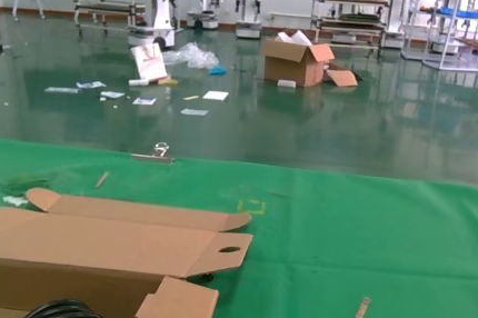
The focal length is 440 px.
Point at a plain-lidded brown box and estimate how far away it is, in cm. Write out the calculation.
Pixel: (292, 61)
Edge pixels: (265, 61), (323, 66)
Size in pixels = sqrt((323 - 265)**2 + (66 - 61)**2) = 58 px
True size ~ 55.8 cm
Distance from the camera = focal length * true size / size in pixels = 440 * 55.8 / 58 = 423.3 cm
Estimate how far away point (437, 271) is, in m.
0.514
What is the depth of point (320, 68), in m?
4.171
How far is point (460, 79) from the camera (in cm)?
461.6
